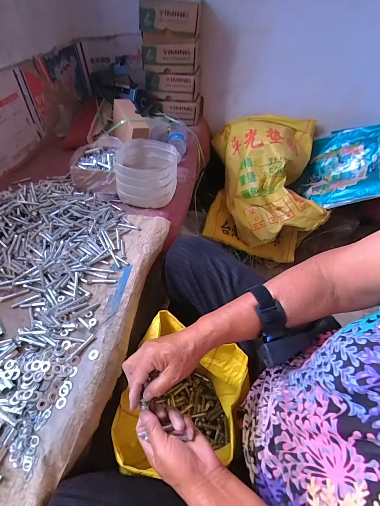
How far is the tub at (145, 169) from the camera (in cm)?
67.9
